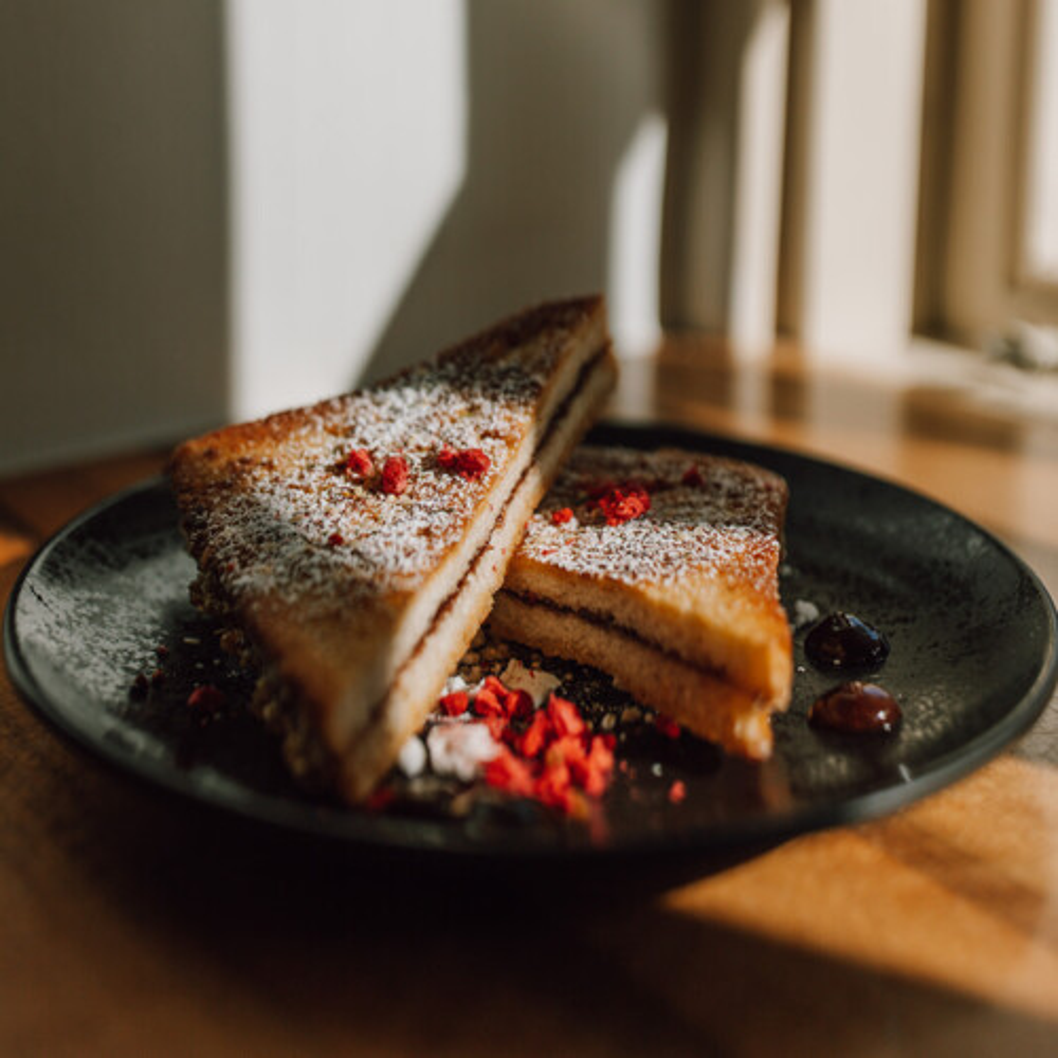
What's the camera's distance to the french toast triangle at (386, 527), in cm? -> 37.9
